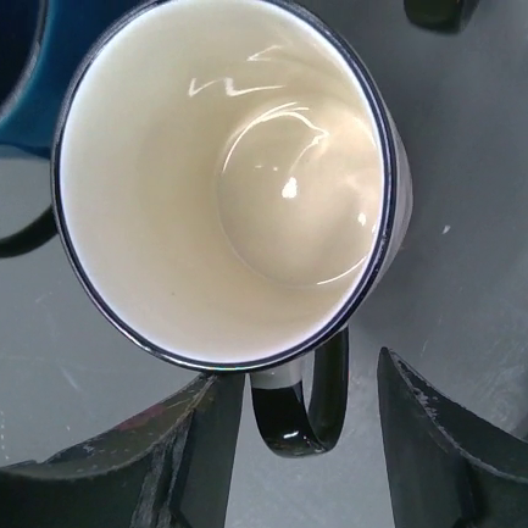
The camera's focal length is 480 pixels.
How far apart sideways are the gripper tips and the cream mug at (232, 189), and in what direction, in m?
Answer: Left 0.025 m.
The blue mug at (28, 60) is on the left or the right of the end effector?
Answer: Left.
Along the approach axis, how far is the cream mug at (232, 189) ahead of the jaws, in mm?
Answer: About 42 mm.
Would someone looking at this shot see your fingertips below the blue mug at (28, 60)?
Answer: Yes.
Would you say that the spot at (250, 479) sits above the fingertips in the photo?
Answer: No.
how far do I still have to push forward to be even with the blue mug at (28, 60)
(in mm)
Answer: About 42 mm.
